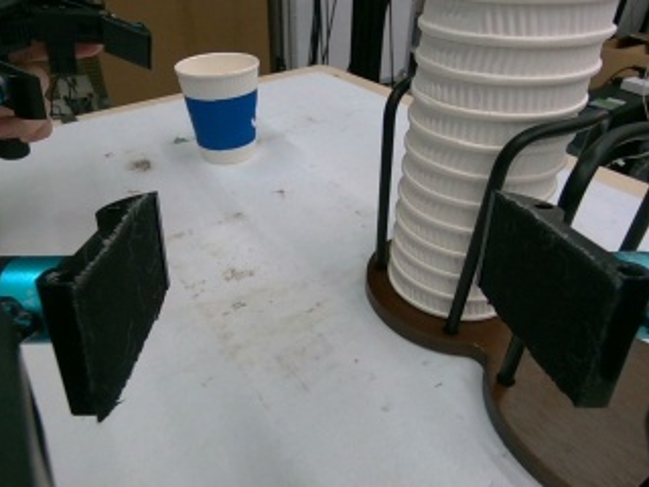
In reality, the cup seen at (218,92) is 0.063 m wide.
The overall length of the cup seen at (218,92) works out to 0.111 m.
Measured from the camera, the cup seen at (218,92) is 0.396 m away.
